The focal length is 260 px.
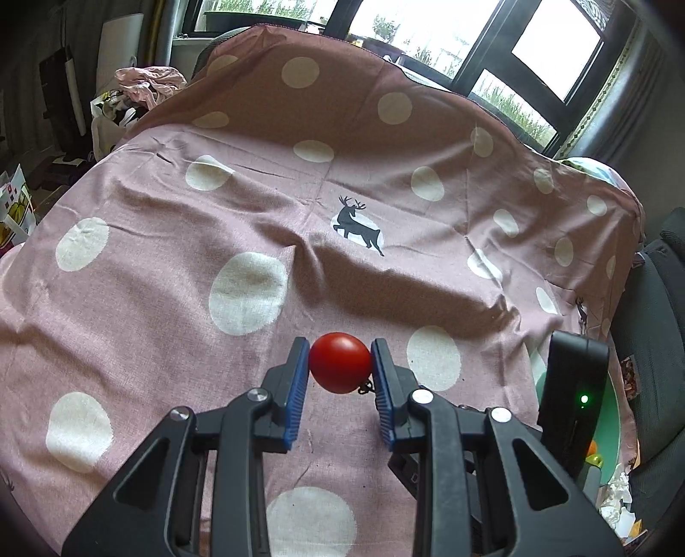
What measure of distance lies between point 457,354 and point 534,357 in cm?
15.2

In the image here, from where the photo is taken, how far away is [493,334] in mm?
266

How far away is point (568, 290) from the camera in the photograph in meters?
0.438

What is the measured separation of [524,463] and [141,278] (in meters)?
0.257

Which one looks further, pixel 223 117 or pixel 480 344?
pixel 223 117

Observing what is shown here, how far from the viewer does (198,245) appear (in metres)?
0.205

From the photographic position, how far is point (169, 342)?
154mm

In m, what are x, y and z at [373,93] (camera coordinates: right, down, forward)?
(0.053, -0.334, 0.383)

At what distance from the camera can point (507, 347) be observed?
24.4cm

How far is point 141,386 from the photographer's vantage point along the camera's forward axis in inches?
5.14

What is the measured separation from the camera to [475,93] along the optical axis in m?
0.873

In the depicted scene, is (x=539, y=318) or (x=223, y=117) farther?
(x=223, y=117)

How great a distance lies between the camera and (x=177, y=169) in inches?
10.15

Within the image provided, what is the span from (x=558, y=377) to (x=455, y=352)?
0.188 m

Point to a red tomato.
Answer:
(341,362)

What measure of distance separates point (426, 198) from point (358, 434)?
353 mm

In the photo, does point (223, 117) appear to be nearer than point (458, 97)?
Yes

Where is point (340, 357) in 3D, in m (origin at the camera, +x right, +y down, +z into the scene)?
(-0.001, 0.032, 0.107)
